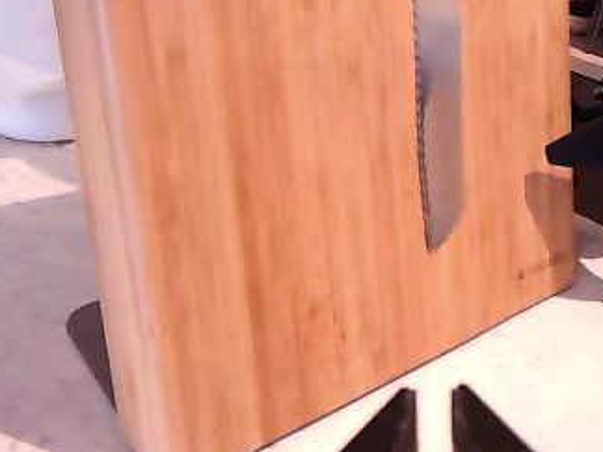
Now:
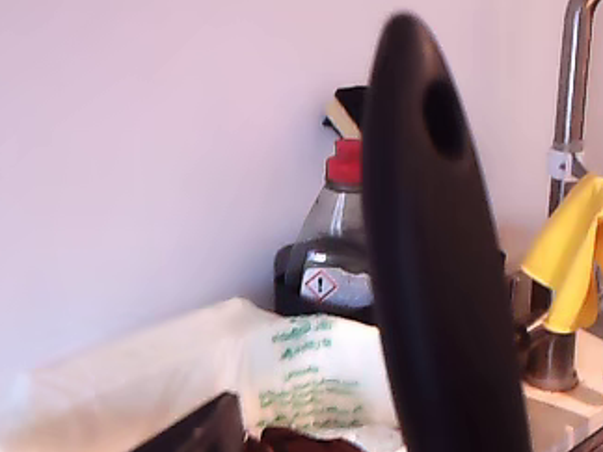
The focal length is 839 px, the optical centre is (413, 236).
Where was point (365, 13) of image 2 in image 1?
out of view
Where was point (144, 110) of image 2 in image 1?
out of view
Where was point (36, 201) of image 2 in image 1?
out of view
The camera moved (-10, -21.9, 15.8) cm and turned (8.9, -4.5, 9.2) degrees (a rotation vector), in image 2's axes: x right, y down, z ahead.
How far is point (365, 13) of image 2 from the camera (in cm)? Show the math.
Same point in image 1: out of view, so can't triangulate
Estimated depth ≈ 63.8 cm
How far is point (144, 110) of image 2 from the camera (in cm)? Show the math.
Same point in image 1: out of view, so can't triangulate
Estimated depth ≈ 52.1 cm
